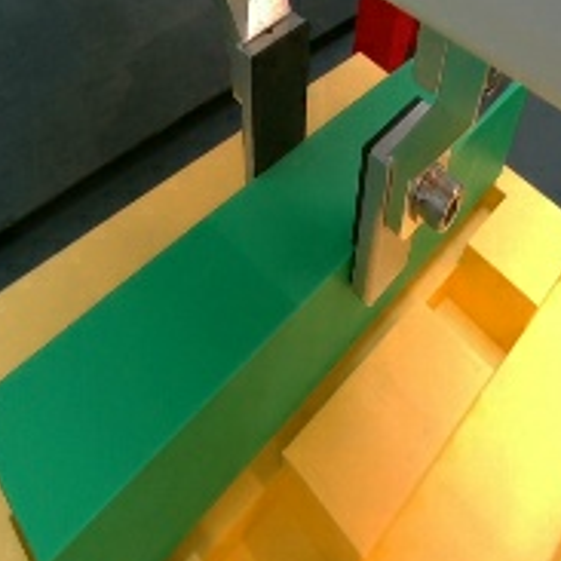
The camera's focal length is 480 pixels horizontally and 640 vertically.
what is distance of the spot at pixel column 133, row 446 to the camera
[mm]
roughly 101 millimetres
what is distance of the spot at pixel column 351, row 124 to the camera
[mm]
roughly 163 millimetres
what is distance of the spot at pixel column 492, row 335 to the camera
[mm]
roughly 197 millimetres
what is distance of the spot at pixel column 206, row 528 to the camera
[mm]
roughly 140 millimetres
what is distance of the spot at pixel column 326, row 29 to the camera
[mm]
roughly 357 millimetres
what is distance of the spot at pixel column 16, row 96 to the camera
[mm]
roughly 247 millimetres
